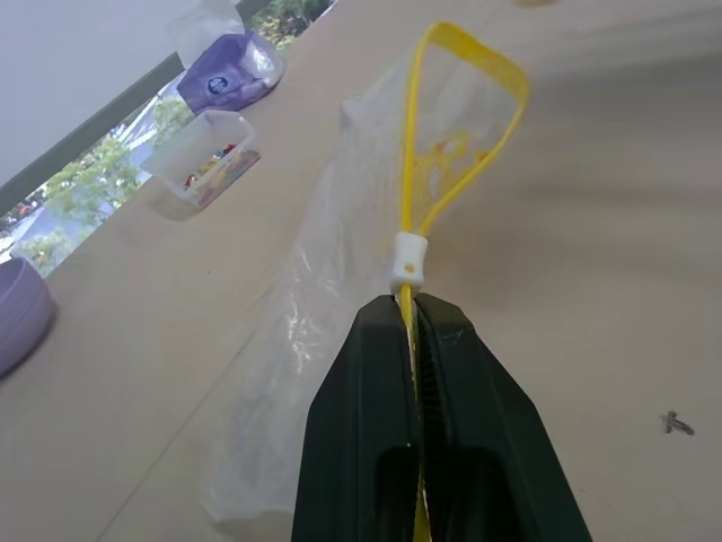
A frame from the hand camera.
Is it point column 586, row 290 or point column 77, row 142 that's closer to the camera?
A. point column 586, row 290 B. point column 77, row 142
Answer:
A
Is it point column 176, row 525 or point column 227, row 53 that's closer to the camera?
A. point column 227, row 53 B. point column 176, row 525
Answer:
B
Is it point column 292, row 76 or point column 232, row 333 that's closer to the camera?
A. point column 232, row 333 B. point column 292, row 76
Answer:
A
Is point column 96, row 98 less than 1.1 metres from the camera?
A. Yes B. No
Answer:
A
what is distance between point column 77, row 142 and point column 232, row 333
A. 0.874 metres B. 0.167 metres C. 0.290 metres D. 0.503 metres
Answer:
D
